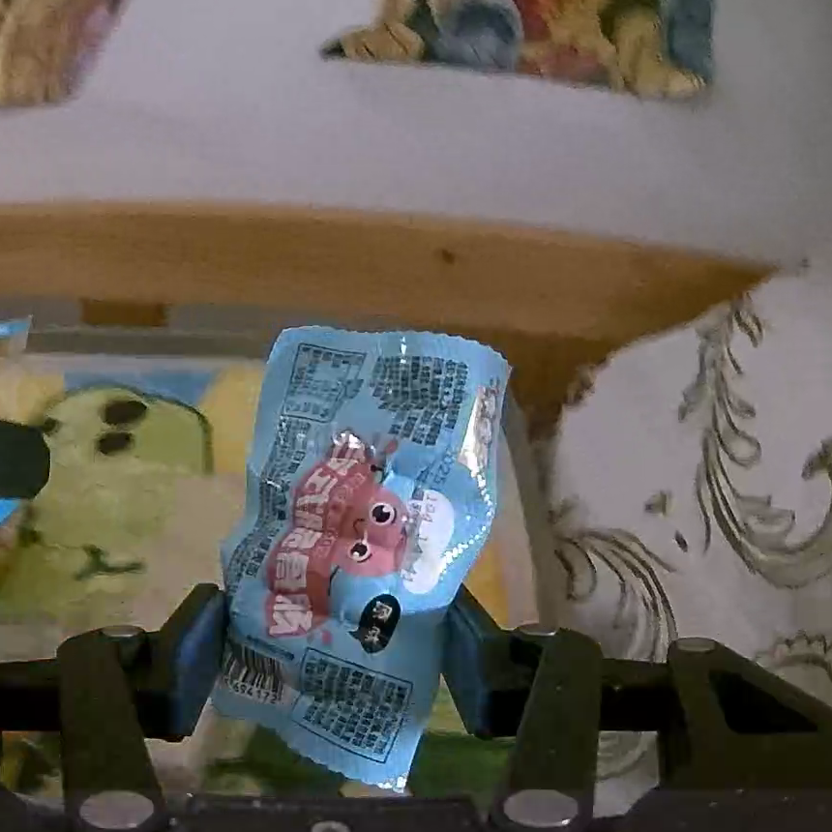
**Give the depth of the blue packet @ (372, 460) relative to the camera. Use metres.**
Roughly 0.134 metres from the viewpoint.

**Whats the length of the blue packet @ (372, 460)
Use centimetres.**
Estimated 8.3 centimetres.

